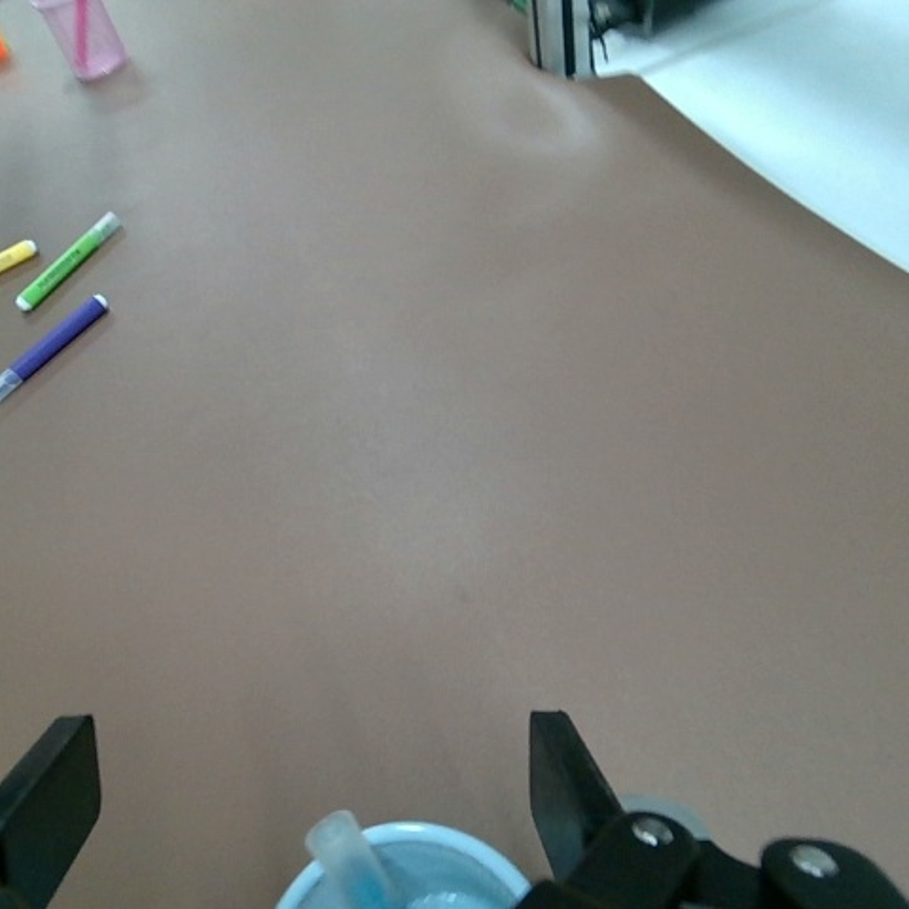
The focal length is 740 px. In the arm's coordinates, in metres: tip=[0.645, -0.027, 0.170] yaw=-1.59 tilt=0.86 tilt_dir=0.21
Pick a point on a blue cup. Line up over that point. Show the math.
Blue cup: pixel (406, 875)
Where the gripper would land: (395, 819)
Gap right in the image ≈ -0.005 m
Gap up in the image ≈ -0.009 m
Image right, in the arm's axes = (cos(yaw), sin(yaw)) = (cos(-1.59), sin(-1.59)) = (-0.019, -1.000)
Image up, in the arm's axes = (-sin(yaw), cos(yaw)) = (1.000, -0.019)
Move = gap right · image right + gap up · image up = -0.005 · (-0.019, -1.000) + (-0.009) · (1.000, -0.019) = (-0.009, 0.005) m
New position = tip + move = (0.645, -0.027) + (-0.009, 0.005) = (0.636, -0.022) m
Distance to move = √((-0.009)² + 0.005²) = 0.010 m
Lined up before moving (within 0.02 m)? 0.010 < 0.02, so yes
